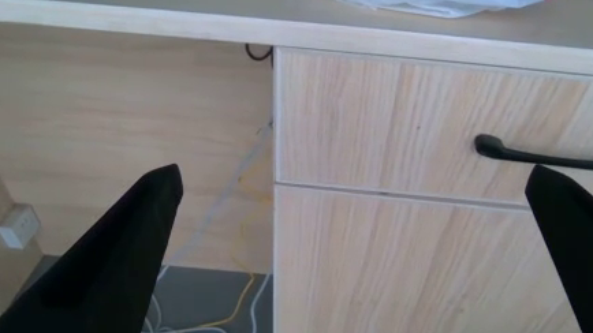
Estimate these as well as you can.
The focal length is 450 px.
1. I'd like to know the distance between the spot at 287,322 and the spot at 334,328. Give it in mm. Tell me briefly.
I'd say 58 millimeters.
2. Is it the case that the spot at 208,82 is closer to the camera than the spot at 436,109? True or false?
false
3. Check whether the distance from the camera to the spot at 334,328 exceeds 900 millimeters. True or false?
false
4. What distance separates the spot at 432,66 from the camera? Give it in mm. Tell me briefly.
That's 318 millimeters.
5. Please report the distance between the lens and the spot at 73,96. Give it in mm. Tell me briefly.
962 millimeters from the camera.
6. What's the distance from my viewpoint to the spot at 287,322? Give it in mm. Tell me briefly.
I'd estimate 548 millimeters.
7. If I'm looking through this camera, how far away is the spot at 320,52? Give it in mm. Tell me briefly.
I'd estimate 319 millimeters.
